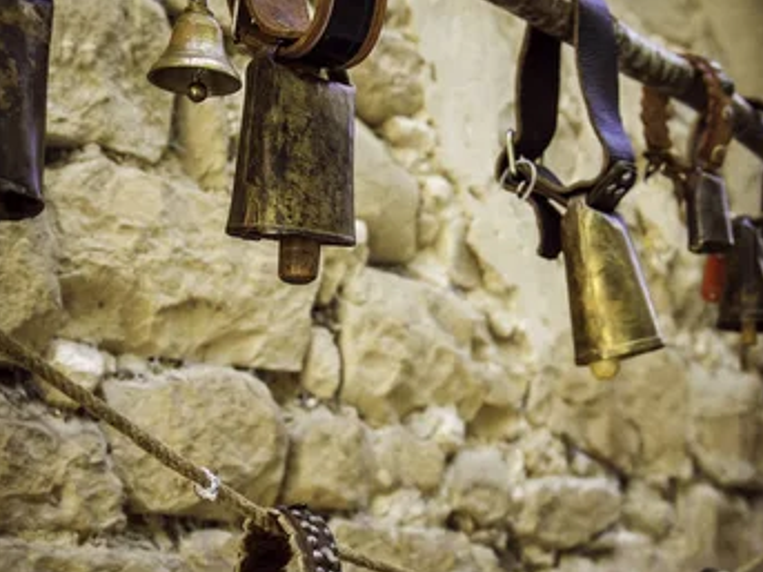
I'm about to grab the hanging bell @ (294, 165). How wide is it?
approx. 70 millimetres
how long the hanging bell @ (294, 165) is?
approx. 130 millimetres
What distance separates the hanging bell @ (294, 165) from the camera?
approx. 1038 millimetres
